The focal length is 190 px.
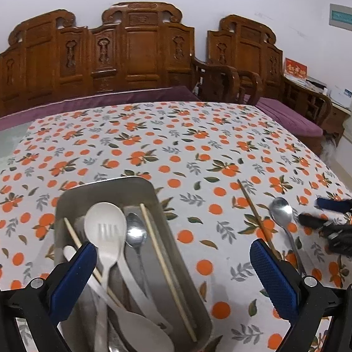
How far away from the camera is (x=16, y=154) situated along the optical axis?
1.164ft

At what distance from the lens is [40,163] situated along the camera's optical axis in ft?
1.096

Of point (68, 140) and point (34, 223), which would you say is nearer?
point (34, 223)

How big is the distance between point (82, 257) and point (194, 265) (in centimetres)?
15.4

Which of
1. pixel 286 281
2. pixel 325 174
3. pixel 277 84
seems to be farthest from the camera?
pixel 277 84

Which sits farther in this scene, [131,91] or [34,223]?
[131,91]

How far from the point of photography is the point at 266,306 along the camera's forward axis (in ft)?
0.546

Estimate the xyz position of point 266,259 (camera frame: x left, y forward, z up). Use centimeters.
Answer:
(-4.9, 8.7, -4.4)

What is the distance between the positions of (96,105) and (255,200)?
0.919 metres

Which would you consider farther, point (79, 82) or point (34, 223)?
point (79, 82)

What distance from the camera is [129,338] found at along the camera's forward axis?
0.400 ft

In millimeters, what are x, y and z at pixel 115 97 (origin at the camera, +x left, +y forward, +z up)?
(337, 976, 442)

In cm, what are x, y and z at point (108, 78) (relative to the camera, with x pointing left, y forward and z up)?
(42.3, 105.3, 62.5)

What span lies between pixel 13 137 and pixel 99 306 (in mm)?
572

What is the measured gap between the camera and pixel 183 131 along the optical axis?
0.464 metres

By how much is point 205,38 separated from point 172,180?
1.293 m

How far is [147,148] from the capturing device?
0.393 metres

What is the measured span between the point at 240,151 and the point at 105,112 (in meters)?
0.407

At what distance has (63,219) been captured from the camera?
0.659ft

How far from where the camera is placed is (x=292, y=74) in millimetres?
1304

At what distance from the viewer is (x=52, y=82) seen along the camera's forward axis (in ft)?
3.105

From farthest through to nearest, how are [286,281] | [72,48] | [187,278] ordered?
[72,48]
[187,278]
[286,281]

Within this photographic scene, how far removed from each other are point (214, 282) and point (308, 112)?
1.445 meters
